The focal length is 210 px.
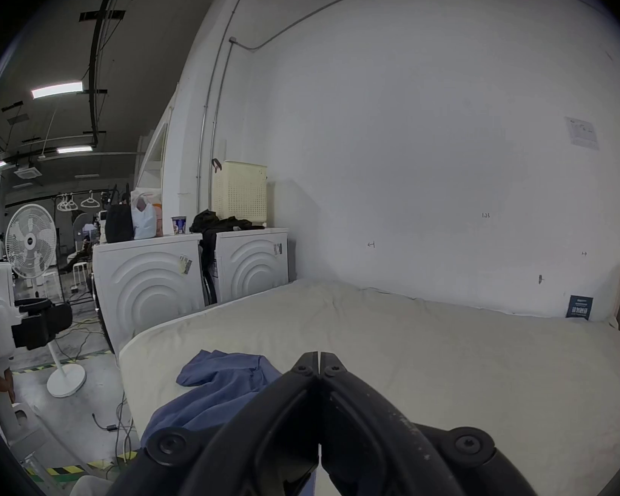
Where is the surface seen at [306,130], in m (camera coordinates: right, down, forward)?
(-0.035, -0.905, 1.495)

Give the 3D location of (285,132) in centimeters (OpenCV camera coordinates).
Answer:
(-21.7, -97.2, 164.5)

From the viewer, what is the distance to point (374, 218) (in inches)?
48.03

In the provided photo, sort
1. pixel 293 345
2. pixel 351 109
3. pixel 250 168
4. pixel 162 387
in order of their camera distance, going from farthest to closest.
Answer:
pixel 250 168, pixel 351 109, pixel 293 345, pixel 162 387

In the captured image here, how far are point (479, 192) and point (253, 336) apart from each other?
1.187m

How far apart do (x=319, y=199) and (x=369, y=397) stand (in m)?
1.469

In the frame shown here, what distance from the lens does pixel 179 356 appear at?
0.518 m

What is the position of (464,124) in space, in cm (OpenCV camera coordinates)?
(78.8, -66.8, 80.8)

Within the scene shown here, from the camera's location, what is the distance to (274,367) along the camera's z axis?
0.506 metres

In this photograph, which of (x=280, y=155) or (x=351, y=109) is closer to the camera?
(x=351, y=109)

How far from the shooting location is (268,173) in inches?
71.68

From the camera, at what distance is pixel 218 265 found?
3.658 ft

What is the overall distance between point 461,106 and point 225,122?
2080 millimetres

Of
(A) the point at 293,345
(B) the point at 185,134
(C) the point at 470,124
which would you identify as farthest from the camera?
(B) the point at 185,134

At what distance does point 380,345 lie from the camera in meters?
0.591

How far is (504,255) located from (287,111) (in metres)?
1.869

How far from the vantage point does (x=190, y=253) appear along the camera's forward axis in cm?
99.1

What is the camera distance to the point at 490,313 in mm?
724

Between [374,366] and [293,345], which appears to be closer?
[374,366]

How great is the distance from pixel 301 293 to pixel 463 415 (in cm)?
91.7

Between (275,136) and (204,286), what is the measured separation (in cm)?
137.2

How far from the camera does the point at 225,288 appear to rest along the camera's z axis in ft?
3.804

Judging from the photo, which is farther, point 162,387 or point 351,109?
point 351,109
